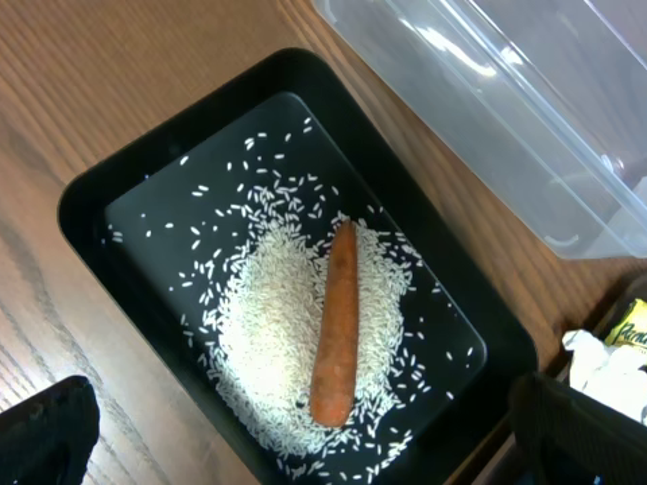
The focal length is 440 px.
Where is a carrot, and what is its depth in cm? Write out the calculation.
Position in the image: (334, 369)
Edge pixels: (328, 426), (353, 224)
Apparent size = √((353 - 328)² + (426 - 224)²) = 204 px
True size ≈ 12.9 cm
Depth = focal length × true size / apparent size = 440 × 12.9 / 204 = 27.8 cm
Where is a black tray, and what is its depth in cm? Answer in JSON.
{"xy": [287, 93], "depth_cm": 30.5}
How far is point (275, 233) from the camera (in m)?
0.293
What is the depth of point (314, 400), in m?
0.265
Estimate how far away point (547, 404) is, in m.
0.078
